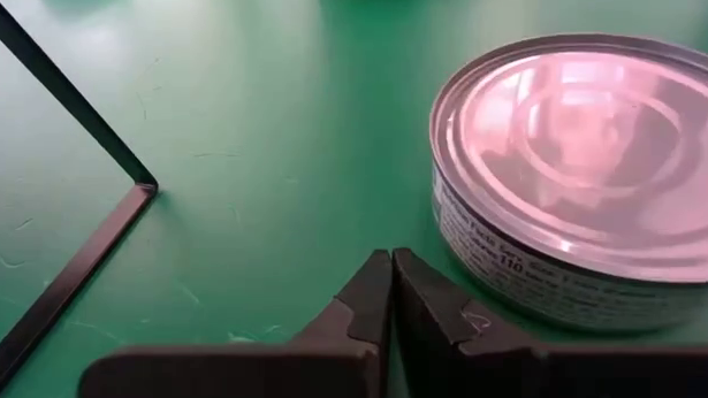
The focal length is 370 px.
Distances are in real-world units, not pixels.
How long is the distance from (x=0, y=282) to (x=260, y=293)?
0.09 metres

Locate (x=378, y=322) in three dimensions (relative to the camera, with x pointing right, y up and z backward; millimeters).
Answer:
(4, -21, -64)

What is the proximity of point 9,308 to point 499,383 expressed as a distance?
0.442 ft

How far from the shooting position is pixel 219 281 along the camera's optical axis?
105 millimetres

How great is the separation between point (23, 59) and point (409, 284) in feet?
0.41

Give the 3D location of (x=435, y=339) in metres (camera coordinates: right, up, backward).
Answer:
(0.015, -0.025, -0.066)

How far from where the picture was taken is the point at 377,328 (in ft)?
0.20

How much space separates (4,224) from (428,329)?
15.1 centimetres

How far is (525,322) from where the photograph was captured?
0.09 m

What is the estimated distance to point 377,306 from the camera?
0.07 metres

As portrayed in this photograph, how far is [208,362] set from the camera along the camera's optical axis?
0.04 metres

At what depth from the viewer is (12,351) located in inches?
3.95

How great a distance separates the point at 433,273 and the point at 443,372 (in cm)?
2.8

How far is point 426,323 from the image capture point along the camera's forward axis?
71 millimetres

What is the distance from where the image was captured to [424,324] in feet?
0.24

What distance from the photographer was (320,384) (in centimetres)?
3.5

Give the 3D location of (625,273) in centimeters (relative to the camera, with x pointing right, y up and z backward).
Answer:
(5.1, -1.4, -6.8)
